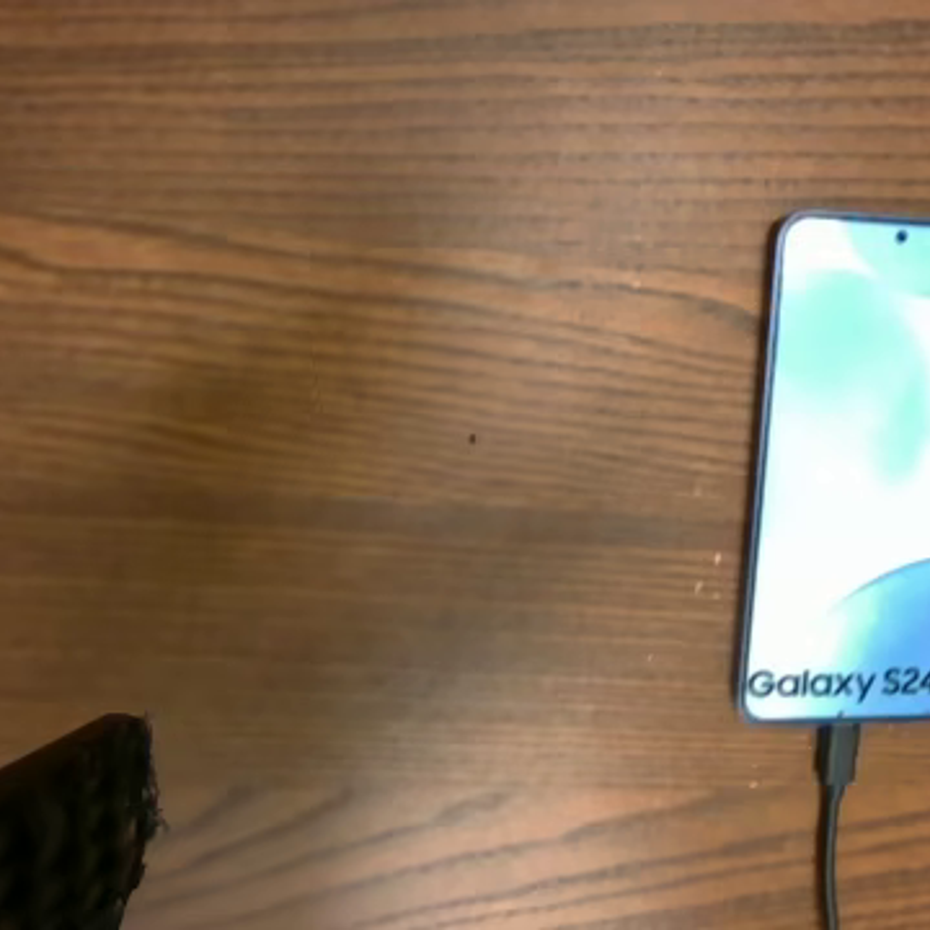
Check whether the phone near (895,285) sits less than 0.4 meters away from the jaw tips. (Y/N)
Y
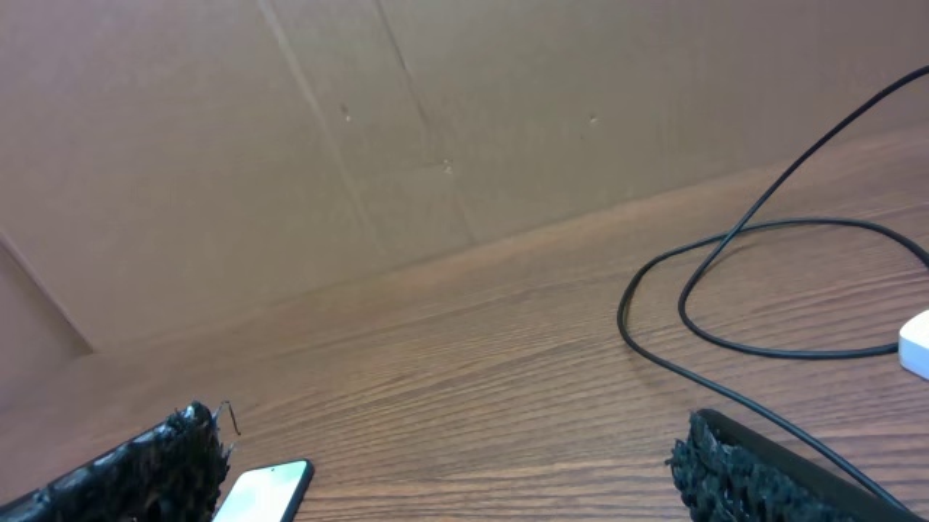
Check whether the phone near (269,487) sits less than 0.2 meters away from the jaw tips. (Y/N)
N
